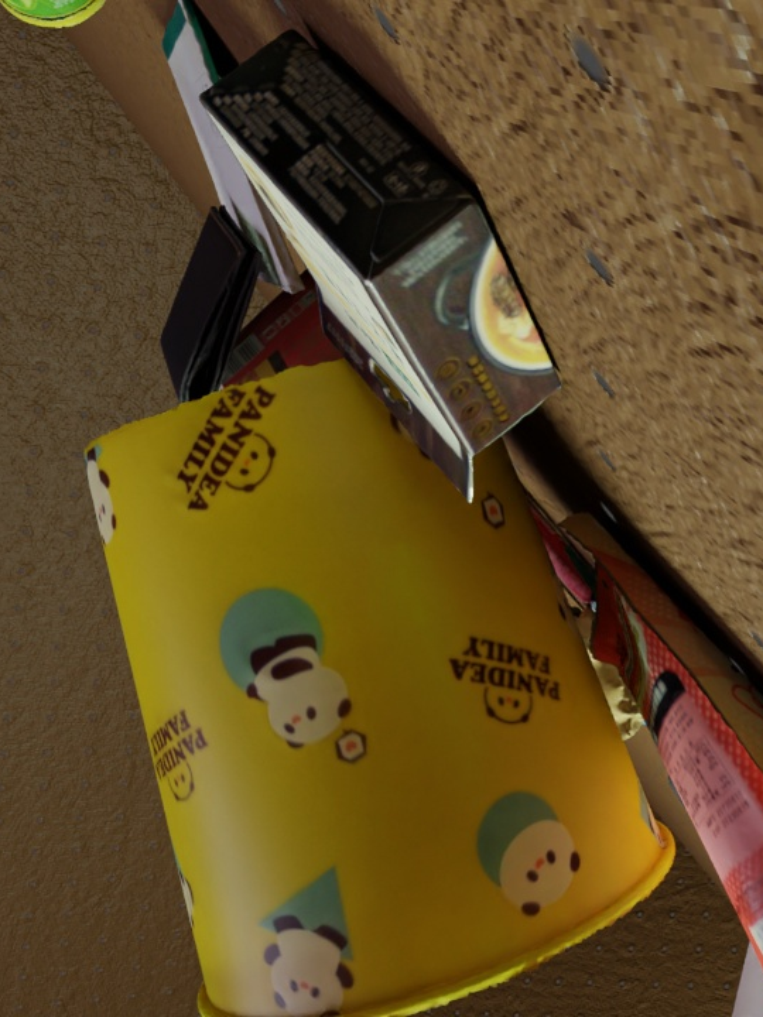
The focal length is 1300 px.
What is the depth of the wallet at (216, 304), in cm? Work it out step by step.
Endpoints: (238, 230), (177, 399)
Real size ≈ 10.1 cm
Apparent size = sqrt((238 - 177)^2 + (399 - 230)^2) = 180 px
Distance = focal length * real size / apparent size = 1300 * 10.1 / 180 = 72.9 cm
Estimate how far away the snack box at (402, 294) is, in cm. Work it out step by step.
Endpoints: (239, 65), (474, 493)
Real size ≈ 16.9 cm
Apparent size = sqrt((474 - 239)^2 + (493 - 65)^2) = 488 px
Distance = focal length * real size / apparent size = 1300 * 16.9 / 488 = 45.0 cm
